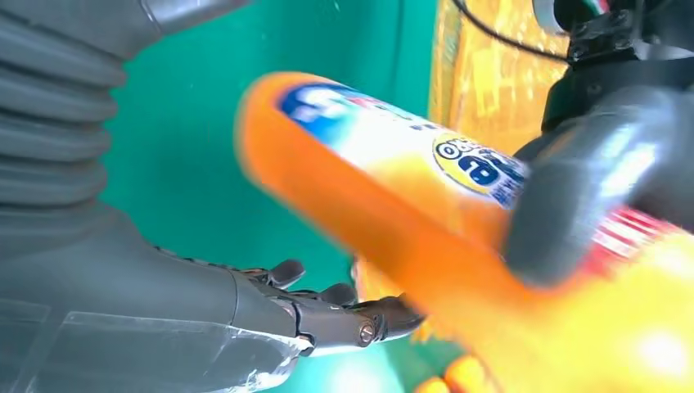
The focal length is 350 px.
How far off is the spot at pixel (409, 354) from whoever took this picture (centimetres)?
64.8 cm
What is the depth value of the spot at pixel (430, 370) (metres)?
0.698 m
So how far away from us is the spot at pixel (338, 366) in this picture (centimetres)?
56.5 cm
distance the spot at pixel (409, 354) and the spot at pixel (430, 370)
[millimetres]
91 mm
